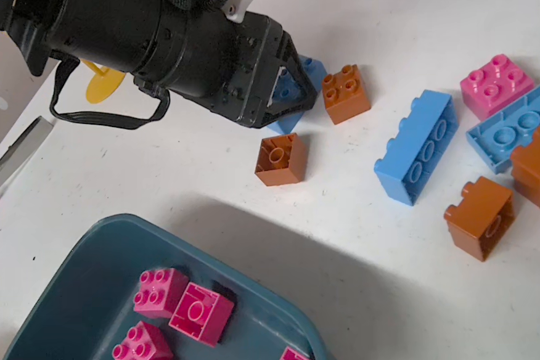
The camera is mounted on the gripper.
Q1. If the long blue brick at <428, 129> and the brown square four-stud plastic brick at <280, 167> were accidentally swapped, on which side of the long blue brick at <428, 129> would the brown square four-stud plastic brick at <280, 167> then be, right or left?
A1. Right

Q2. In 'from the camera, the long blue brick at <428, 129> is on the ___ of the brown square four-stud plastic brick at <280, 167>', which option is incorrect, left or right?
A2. Left

